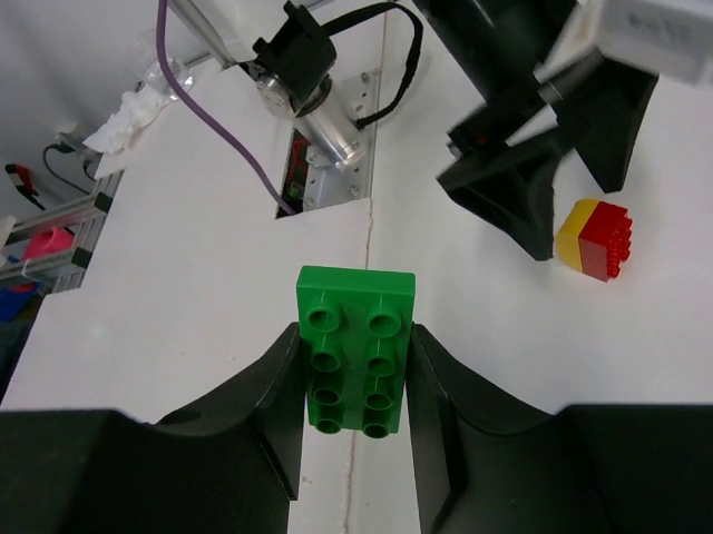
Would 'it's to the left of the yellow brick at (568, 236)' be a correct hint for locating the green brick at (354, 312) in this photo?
Yes.
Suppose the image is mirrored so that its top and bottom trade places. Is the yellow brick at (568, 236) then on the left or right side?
Right.
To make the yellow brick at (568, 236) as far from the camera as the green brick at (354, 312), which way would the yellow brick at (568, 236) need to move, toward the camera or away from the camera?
Toward the camera.
